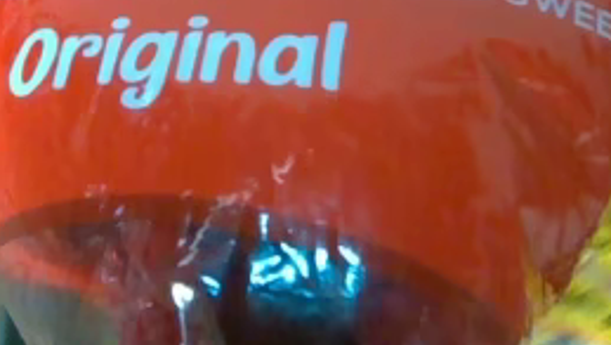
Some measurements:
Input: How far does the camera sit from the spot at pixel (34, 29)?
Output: 2.7 inches
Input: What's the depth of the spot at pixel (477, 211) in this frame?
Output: 2.4 inches
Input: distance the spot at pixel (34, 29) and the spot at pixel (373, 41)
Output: 1.2 inches
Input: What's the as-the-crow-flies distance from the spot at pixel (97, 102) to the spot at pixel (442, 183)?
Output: 1.2 inches
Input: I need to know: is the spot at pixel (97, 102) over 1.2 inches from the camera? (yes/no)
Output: yes
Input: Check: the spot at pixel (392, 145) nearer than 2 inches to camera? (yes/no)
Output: no
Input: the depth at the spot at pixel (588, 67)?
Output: 2.7 inches
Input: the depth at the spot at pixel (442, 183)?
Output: 2.4 inches
